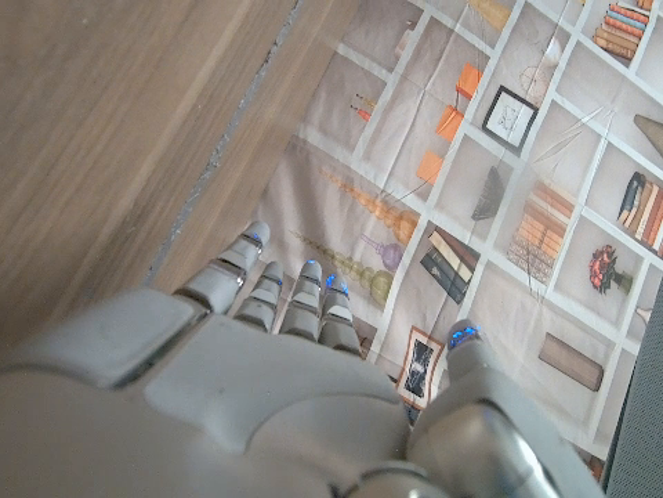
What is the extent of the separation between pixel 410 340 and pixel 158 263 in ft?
1.386

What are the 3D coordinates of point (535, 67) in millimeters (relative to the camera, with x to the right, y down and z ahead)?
(418, -343, 630)

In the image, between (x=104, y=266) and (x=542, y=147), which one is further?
(x=542, y=147)

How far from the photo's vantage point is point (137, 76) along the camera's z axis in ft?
0.472

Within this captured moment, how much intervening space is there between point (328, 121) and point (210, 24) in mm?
392

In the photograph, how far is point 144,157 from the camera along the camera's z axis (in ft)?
0.571

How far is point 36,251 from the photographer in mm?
133

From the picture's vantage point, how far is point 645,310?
617 millimetres

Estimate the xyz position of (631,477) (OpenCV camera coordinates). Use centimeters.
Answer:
(105.4, 74.1, 102.1)

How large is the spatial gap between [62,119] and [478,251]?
0.587 metres

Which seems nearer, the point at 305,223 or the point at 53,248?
the point at 53,248

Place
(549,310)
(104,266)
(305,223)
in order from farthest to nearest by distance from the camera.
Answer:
(549,310) → (305,223) → (104,266)

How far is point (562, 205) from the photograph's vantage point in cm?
60.7

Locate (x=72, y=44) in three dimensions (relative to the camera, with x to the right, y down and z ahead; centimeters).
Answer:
(-8.7, -6.3, 10.9)

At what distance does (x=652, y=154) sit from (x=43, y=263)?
3.245ft

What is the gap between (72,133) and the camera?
0.124m

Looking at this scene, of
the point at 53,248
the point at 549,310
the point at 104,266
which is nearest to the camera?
the point at 53,248

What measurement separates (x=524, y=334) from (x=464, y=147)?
0.347 m

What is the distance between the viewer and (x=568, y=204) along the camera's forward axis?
60.9cm

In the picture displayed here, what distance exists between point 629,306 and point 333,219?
63.5cm

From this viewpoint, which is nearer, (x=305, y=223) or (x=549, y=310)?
(x=305, y=223)

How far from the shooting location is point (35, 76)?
0.336 feet

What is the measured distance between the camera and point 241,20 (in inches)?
8.15
